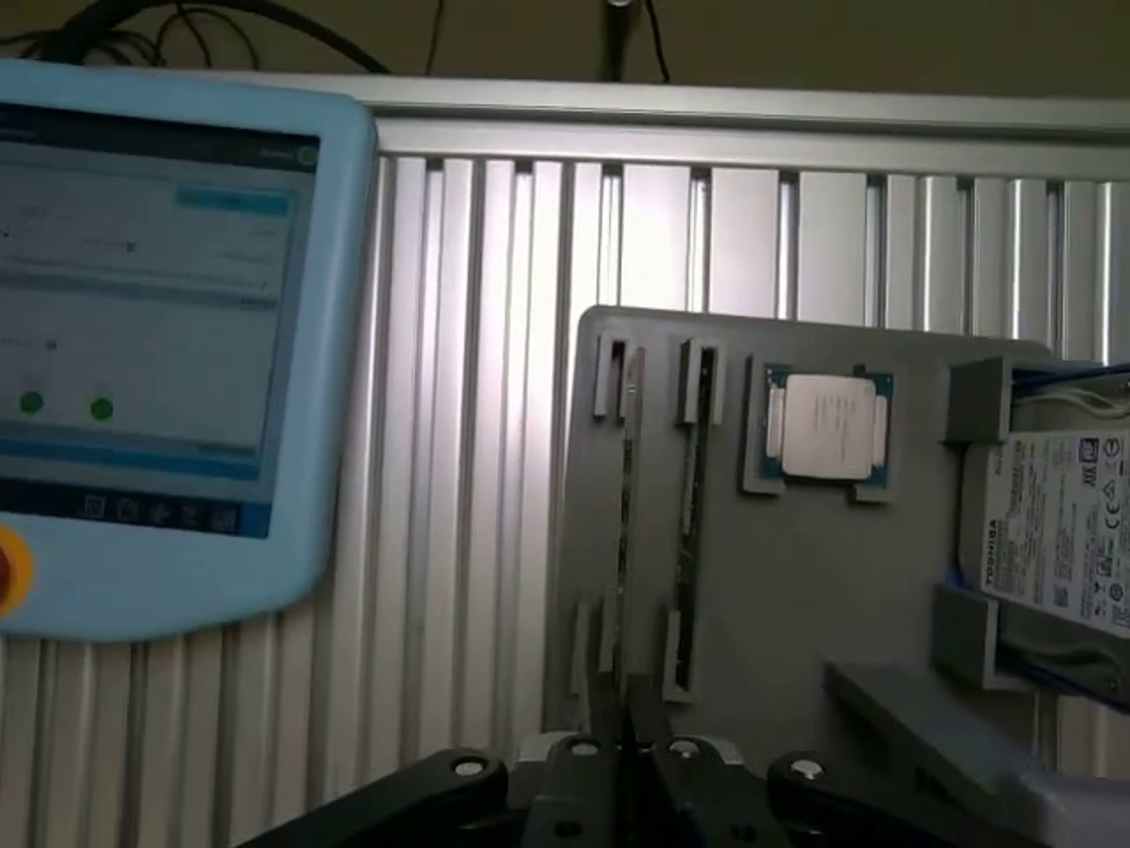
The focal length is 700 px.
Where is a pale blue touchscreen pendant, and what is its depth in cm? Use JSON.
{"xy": [159, 318], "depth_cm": 27.8}
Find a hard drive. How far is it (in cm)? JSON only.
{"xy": [1060, 529], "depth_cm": 23.1}
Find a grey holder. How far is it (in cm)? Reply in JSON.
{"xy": [797, 601], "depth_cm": 29.6}
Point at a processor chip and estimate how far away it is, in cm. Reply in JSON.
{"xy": [827, 431], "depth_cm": 28.6}
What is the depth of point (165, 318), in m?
0.28
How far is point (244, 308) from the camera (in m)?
0.28
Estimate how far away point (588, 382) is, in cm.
30.1
